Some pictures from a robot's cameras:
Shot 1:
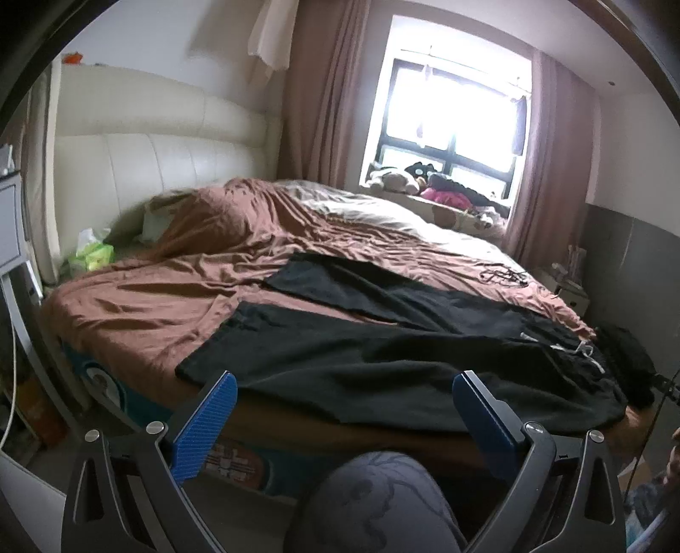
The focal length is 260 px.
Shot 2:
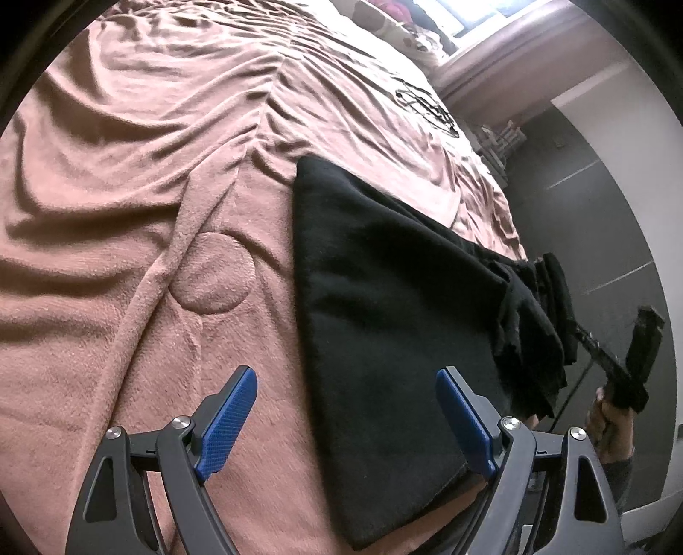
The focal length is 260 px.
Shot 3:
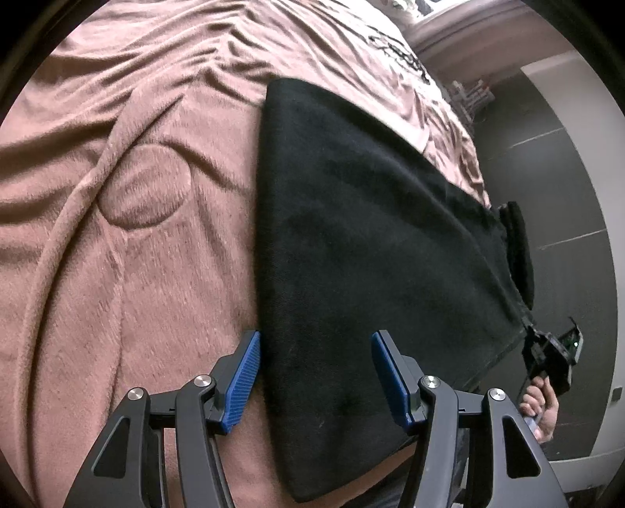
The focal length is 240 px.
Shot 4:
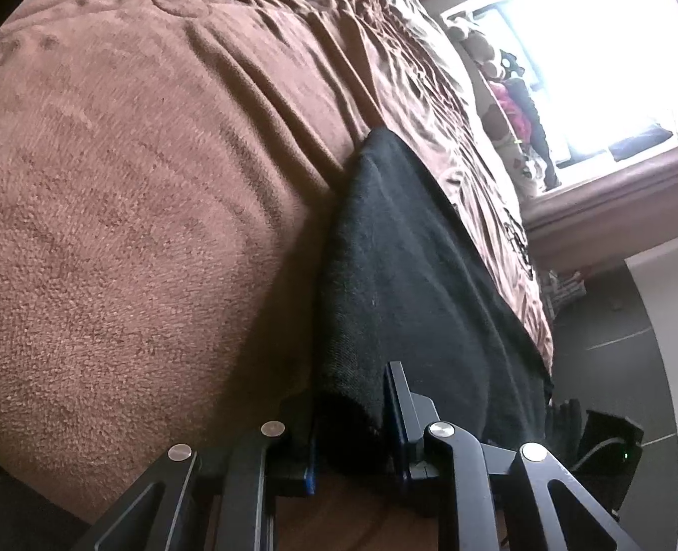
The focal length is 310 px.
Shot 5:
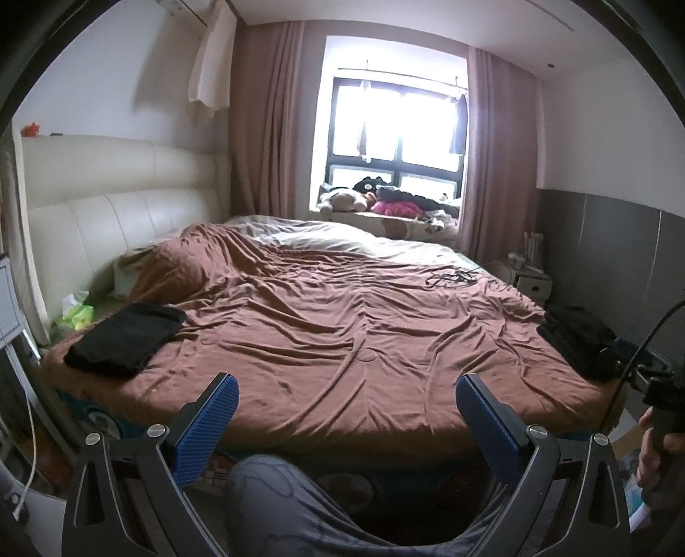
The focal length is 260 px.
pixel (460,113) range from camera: 1.855 m
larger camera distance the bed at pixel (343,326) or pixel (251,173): pixel (251,173)
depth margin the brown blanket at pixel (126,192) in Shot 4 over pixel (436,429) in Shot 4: 0.026 m
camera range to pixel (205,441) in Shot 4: 0.095 m
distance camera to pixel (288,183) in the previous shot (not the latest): 0.189 m
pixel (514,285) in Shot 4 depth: 0.644 m
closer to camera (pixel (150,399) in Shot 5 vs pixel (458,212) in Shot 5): pixel (150,399) in Shot 5
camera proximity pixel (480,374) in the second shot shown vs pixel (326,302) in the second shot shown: pixel (326,302) in the second shot shown
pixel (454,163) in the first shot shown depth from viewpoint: 2.280 m
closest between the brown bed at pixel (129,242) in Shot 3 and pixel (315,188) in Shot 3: the brown bed at pixel (129,242) in Shot 3
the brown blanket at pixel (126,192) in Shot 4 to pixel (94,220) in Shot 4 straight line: 0.020 m
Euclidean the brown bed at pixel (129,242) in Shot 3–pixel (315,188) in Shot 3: 0.108 m
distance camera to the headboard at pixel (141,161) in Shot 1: 0.612 m
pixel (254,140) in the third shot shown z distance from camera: 0.140 m
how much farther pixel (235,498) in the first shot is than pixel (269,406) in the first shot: 0.074 m
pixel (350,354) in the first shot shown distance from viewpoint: 0.400 m
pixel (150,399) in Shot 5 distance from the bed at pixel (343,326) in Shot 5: 0.516 m
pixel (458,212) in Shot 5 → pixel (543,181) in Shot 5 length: 0.902 m
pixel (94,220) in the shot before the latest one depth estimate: 0.090 m
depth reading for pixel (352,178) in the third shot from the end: 0.155 m
